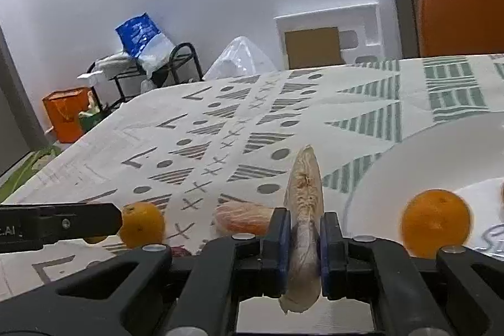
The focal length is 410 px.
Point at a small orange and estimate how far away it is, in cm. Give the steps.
Position in the image: (436, 220)
Endpoints: (401, 238), (467, 205)
Span in pixels = √((467 − 401)² + (238 − 205)²) = 74 px
Physical span ≈ 4.2 cm
Distance = focal length × physical span ÷ span in pixels = 410 × 4.2 ÷ 74 = 23.3 cm
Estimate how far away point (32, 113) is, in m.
2.421
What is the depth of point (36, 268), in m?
0.289
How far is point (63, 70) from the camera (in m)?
2.353
